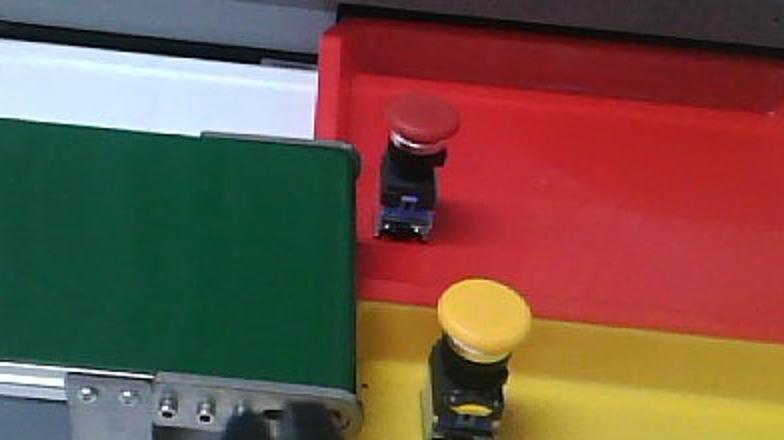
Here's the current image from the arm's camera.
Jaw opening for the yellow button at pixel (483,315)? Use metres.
Roughly 0.036 m.

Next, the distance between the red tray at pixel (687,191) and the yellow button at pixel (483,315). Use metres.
Roughly 0.252 m.

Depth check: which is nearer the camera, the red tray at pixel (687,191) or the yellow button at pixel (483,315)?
The yellow button.

